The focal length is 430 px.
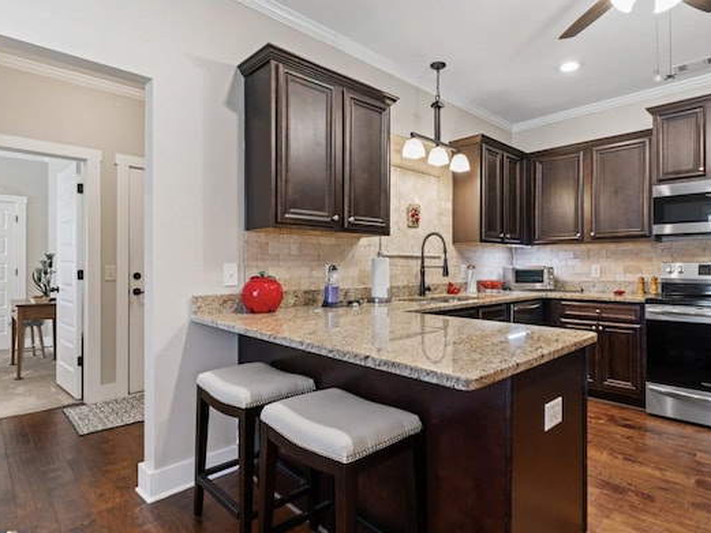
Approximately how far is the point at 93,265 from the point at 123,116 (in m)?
1.33

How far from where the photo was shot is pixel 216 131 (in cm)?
247

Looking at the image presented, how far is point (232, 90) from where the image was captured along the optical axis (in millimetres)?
2535

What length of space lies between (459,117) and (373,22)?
1.57m

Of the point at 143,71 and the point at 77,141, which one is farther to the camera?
the point at 77,141

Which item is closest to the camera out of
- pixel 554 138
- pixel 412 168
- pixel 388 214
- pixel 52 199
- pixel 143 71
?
pixel 143 71

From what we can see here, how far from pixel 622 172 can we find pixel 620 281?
3.43ft

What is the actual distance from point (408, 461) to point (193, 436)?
1.46m

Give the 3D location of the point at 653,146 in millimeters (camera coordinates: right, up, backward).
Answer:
(2496, 1006, -3484)

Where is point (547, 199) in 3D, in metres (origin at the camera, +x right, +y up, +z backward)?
(1.98, 0.69, -4.32)

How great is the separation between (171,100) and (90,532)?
2.06 meters

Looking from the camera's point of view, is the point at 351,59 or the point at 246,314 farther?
the point at 351,59

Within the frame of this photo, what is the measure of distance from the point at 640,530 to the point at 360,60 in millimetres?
3322

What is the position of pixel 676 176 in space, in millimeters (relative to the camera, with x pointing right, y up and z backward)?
(2579, 724, -3330)

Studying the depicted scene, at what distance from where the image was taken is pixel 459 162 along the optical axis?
3.29 metres

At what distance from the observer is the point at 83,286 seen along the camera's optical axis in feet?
12.5

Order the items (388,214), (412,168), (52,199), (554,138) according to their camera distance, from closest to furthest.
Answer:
(388,214) < (412,168) < (554,138) < (52,199)

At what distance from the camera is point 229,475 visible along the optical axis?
244 centimetres

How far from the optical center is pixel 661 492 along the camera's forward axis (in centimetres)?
212

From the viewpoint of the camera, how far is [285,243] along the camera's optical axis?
110 inches

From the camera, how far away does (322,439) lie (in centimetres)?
126

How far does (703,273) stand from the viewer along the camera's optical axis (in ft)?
11.3

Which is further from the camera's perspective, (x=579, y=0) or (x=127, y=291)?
(x=127, y=291)
